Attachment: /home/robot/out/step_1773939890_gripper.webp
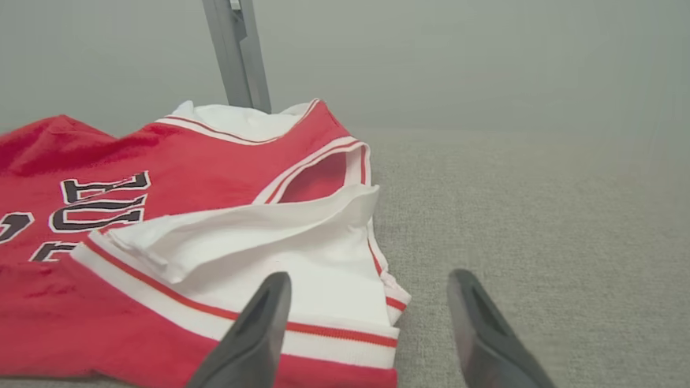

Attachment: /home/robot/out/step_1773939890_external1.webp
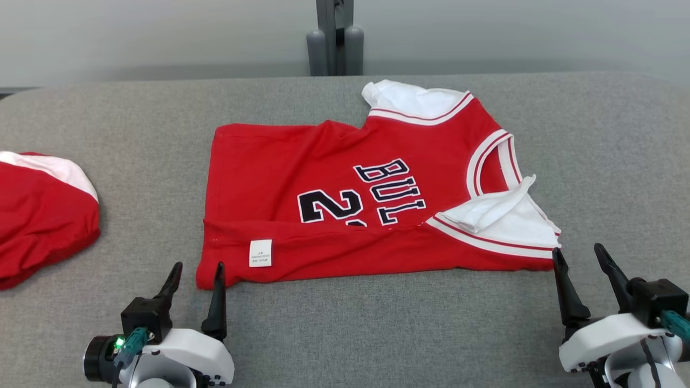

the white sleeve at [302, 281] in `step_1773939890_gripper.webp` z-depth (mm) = 169
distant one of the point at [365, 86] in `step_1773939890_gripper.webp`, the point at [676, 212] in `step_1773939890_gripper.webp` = point at [365, 86] in `step_1773939890_gripper.webp`
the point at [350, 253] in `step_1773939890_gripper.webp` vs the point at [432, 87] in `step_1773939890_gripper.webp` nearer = point at [350, 253] in `step_1773939890_gripper.webp`
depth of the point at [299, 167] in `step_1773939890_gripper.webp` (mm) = 261
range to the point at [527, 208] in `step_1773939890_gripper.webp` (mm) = 255
